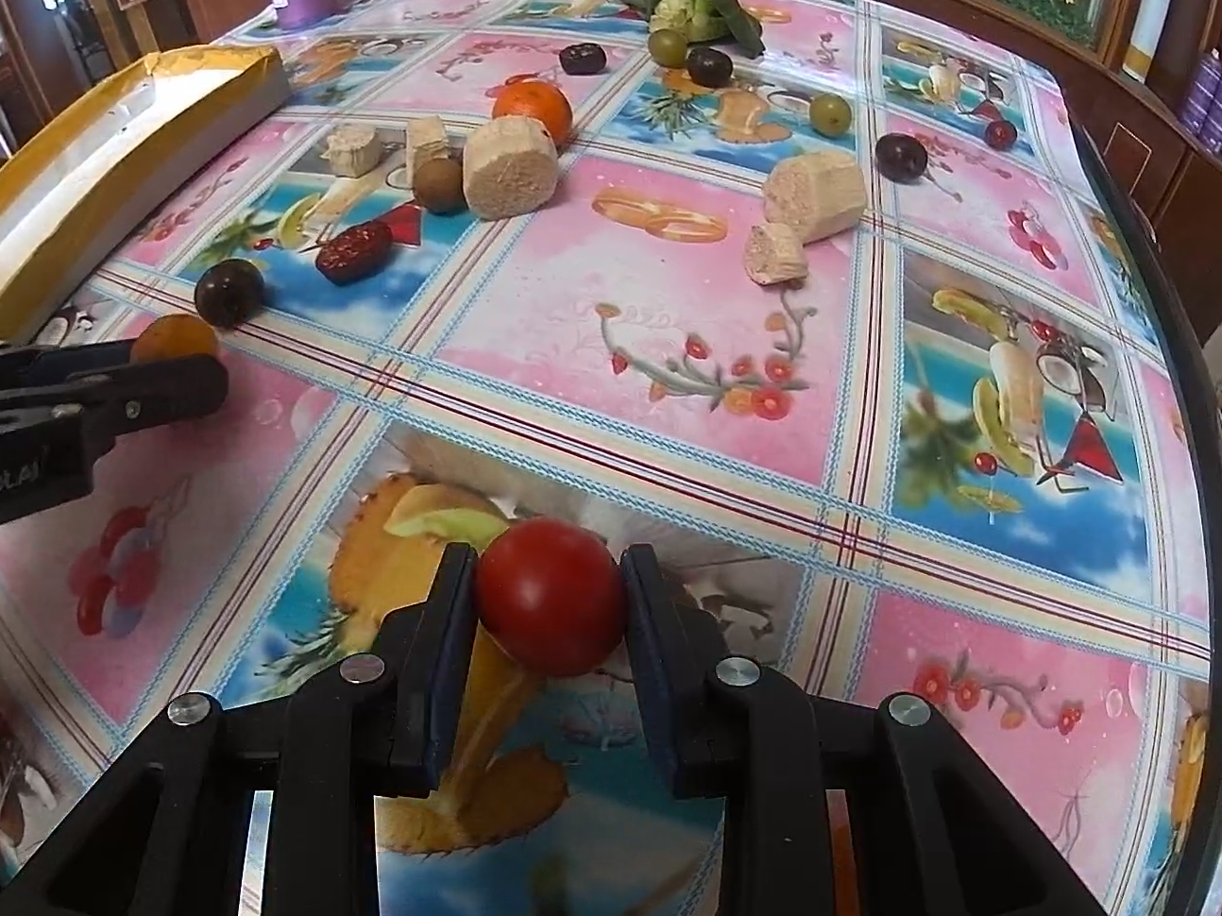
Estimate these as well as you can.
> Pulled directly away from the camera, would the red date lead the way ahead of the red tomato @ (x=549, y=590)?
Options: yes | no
yes
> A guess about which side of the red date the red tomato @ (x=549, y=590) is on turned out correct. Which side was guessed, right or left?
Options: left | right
right
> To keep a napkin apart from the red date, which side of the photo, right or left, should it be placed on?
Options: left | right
right
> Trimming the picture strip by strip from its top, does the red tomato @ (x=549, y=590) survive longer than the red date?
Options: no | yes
yes
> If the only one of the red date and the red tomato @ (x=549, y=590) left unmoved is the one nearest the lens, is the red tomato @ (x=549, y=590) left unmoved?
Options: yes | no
yes
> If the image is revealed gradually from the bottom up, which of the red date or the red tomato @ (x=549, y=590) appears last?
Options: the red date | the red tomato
the red date
